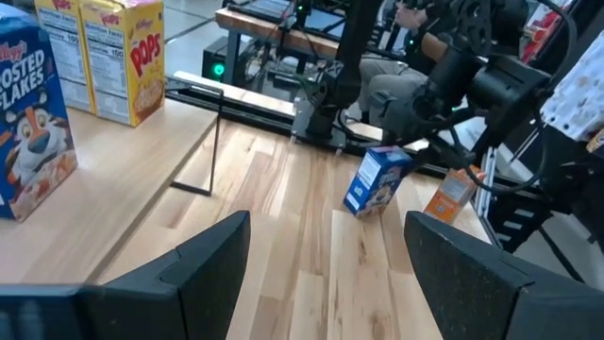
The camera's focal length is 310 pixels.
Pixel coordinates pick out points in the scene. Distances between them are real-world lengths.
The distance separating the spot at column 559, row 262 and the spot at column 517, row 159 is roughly 1.274 m.
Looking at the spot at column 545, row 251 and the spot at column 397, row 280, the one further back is the spot at column 545, row 251.
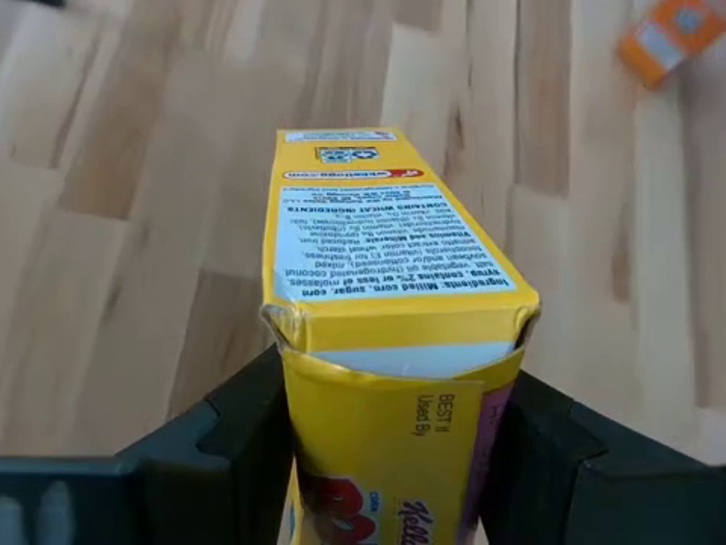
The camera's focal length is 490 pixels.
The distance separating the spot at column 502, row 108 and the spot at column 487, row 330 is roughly 0.306 m.
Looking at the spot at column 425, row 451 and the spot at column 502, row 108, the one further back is the spot at column 502, row 108.
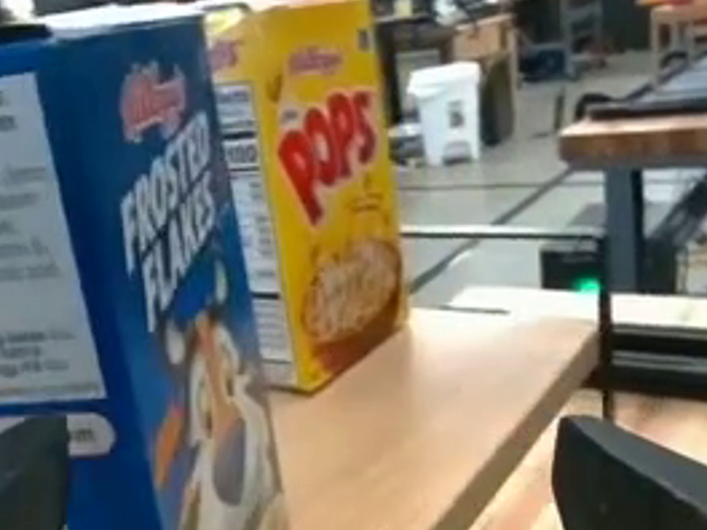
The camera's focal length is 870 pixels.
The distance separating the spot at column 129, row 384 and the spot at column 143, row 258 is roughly 0.019 m.
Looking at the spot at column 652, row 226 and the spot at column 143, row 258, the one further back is the spot at column 652, row 226.
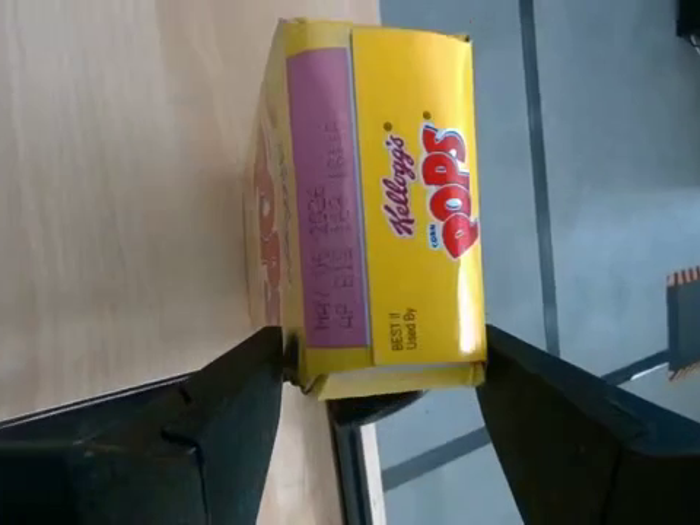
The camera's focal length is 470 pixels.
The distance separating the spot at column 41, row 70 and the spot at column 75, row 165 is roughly 0.035 m.
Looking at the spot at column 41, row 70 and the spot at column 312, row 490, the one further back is the spot at column 312, row 490.
